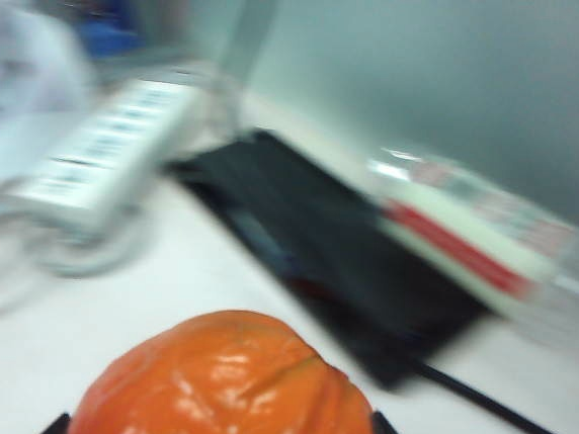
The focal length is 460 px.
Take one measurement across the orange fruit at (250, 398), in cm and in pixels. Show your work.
Real size ≈ 5.8 cm
Edge pixels: (83, 398), (364, 398)
Apparent size = 364 - 83 = 281 px
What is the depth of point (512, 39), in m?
0.249
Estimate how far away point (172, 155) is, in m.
0.423
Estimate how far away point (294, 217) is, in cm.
34.3
